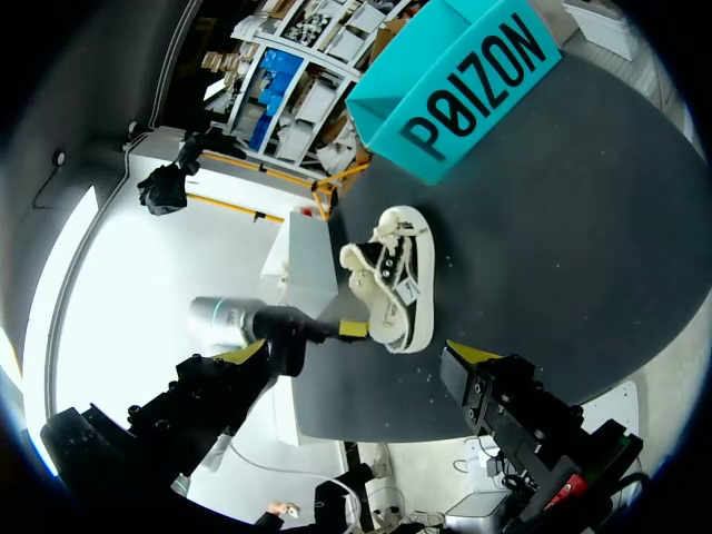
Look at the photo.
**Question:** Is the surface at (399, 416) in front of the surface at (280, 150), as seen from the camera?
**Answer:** Yes.

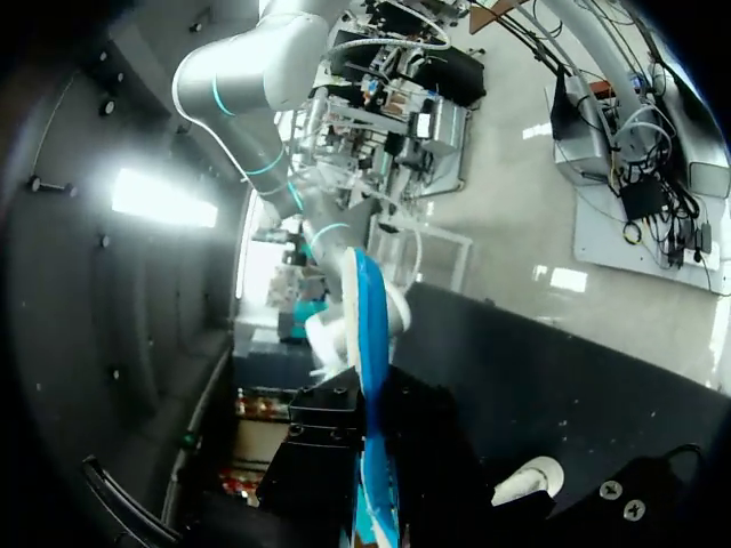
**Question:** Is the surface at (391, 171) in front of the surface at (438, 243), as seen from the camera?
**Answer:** No.

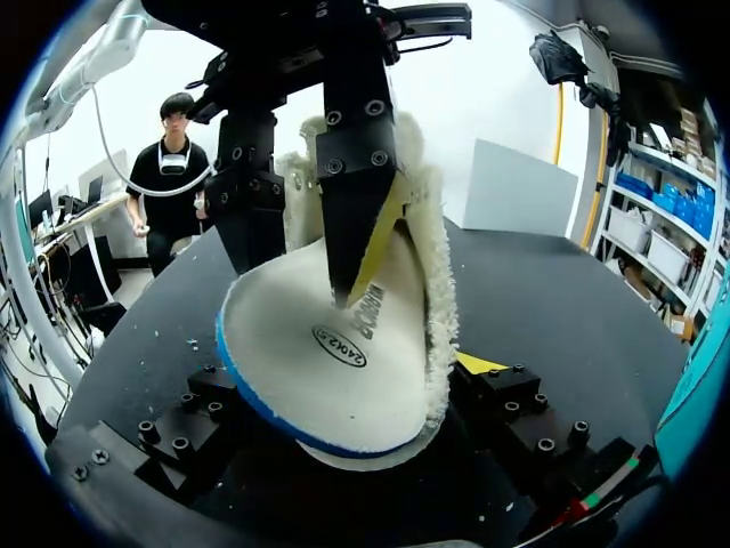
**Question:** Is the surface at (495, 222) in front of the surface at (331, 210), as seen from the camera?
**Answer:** No.

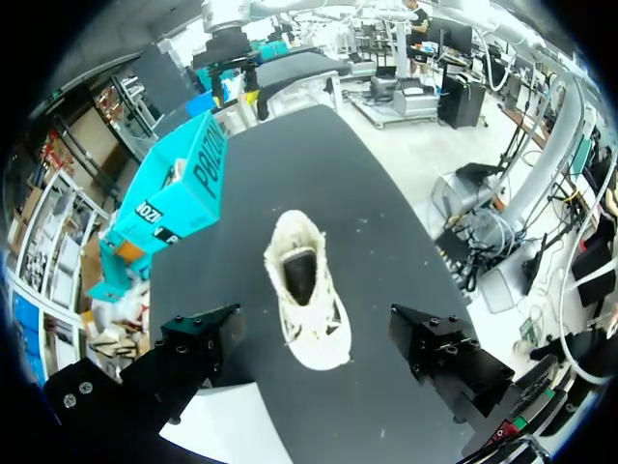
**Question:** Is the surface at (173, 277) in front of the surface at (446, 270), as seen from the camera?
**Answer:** No.

